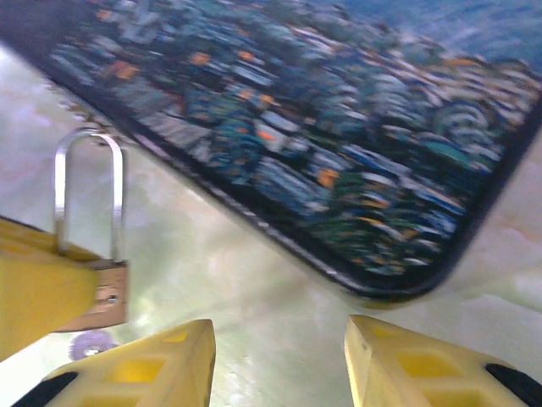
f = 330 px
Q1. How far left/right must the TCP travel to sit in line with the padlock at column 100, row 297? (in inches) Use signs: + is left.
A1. 2.8

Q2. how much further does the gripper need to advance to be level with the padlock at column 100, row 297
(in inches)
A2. 1.3

